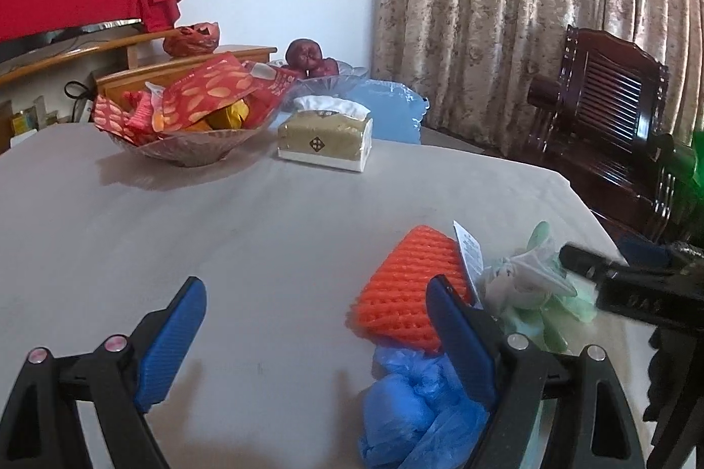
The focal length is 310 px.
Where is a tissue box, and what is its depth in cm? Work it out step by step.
Pixel: (331, 139)
Opposite edges: (319, 164), (328, 111)
Apparent size = sqrt((328 - 319)^2 + (164 - 111)^2) = 54 px
Physical size: about 7.2 cm
Depth = focal length * physical size / apparent size = 310 * 7.2 / 54 = 41.3 cm
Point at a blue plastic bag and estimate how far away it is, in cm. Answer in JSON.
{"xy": [423, 427], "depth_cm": 11.1}
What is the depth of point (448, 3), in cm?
168.6
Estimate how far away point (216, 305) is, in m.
0.216
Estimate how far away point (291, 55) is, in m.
0.605
